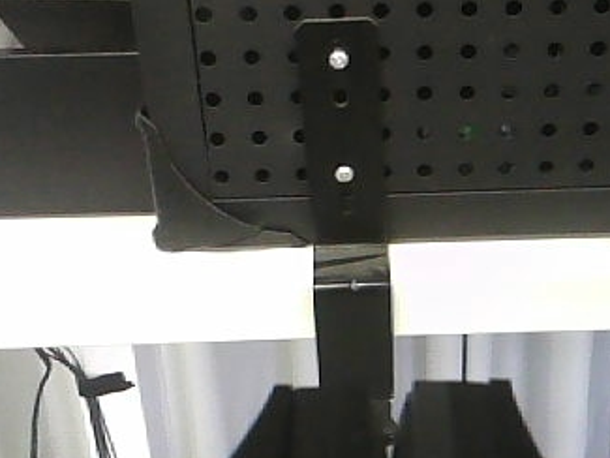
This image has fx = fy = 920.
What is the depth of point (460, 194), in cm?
36.6
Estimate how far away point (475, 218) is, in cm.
37.1
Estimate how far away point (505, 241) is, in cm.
37.8
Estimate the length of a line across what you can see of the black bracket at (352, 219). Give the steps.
Real size ≈ 2.8 cm
Opposite edges: (316, 221), (385, 218)
Size in the image = √((385 − 316)² + (221 − 218)²) = 69 px
